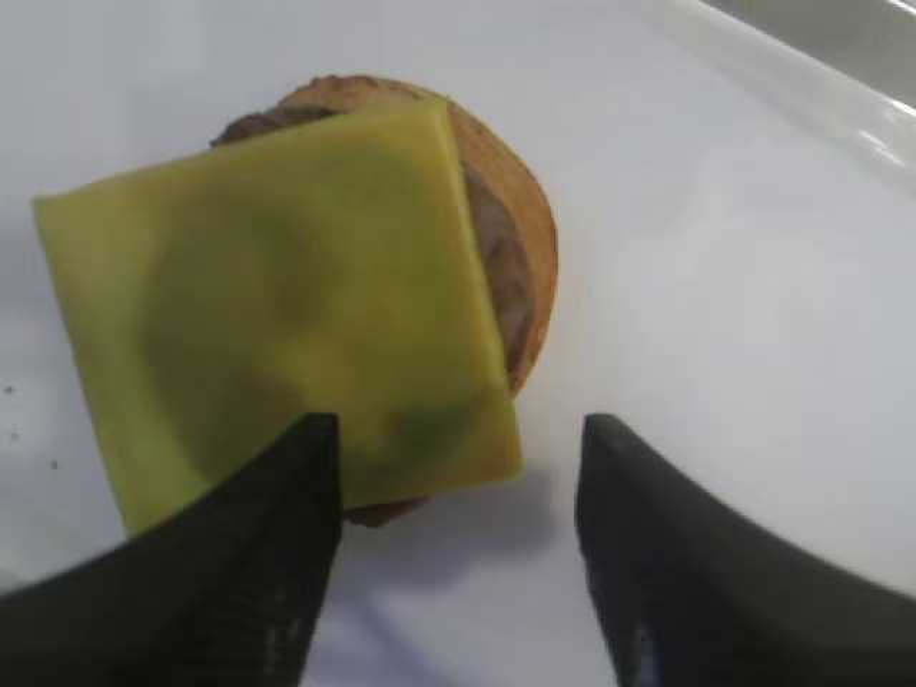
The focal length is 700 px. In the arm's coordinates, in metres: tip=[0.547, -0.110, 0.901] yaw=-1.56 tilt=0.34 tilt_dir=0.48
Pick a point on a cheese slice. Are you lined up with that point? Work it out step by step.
Cheese slice: at (252, 285)
Where the gripper would land: (477, 431)
Offset right in the picture ~ -0.048 m
Offset up in the picture ~ 0.031 m
Picture right, in the arm's axes = (cos(yaw), sin(yaw)) = (cos(-1.56), sin(-1.56)) = (0.011, -1.000)
Picture up, in the arm's axes = (-sin(yaw), cos(yaw)) = (1.000, 0.011)
Move = offset right * picture right + offset up * picture up = -0.048 * (0.011, -1.000) + 0.031 * (1.000, 0.011) = (0.030, 0.048) m
New position = tip + move = (0.547, -0.110) + (0.030, 0.048) = (0.577, -0.062) m
Distance to move = sqrt(0.030**2 + 0.048**2) = 0.057 m
Lined up (within 0.02 m)? 0.057 >= 0.02, so no
